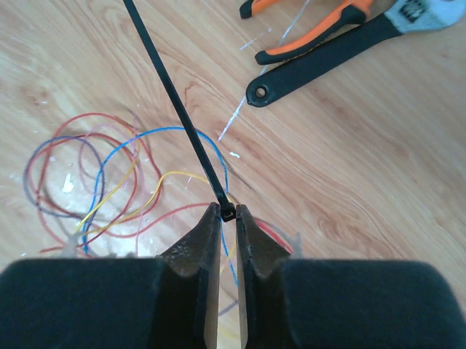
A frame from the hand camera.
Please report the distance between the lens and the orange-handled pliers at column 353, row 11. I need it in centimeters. about 21.4 centimeters
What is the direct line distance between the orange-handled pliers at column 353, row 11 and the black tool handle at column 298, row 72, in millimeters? about 58 millimeters
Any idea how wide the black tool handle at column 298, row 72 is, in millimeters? about 21 millimeters
